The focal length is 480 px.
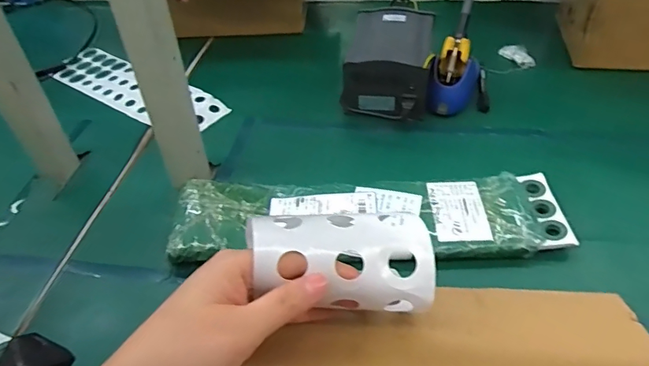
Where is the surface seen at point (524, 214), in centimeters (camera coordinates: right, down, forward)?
(23.3, 3.7, 55.5)

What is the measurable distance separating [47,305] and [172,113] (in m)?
0.25

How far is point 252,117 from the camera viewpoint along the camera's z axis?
77.6 cm

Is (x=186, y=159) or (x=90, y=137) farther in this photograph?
(x=90, y=137)

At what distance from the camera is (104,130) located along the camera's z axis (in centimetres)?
75.4

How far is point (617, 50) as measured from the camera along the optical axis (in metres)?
0.81

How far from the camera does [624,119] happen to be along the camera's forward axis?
0.78 metres

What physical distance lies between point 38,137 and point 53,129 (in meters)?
0.04

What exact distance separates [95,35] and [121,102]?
29.8 centimetres

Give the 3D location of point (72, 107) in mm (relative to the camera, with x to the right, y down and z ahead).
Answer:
(-405, -121, 765)

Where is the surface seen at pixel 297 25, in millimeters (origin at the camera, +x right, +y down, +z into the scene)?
(-55, -320, 971)

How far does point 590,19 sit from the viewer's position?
0.77 meters

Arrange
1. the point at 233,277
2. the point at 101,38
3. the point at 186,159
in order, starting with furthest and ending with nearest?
the point at 101,38, the point at 186,159, the point at 233,277

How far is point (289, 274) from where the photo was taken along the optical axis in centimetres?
28.0

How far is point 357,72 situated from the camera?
2.331ft

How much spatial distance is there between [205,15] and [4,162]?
1.395ft

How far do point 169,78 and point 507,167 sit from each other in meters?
0.50

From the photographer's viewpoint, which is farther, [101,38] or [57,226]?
[101,38]

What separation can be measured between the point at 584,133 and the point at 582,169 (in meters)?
0.06

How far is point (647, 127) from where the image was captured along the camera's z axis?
2.538ft

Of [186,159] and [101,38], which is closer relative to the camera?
[186,159]

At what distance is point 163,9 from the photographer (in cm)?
49.4

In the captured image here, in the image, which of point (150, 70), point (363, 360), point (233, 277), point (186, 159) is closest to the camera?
point (233, 277)
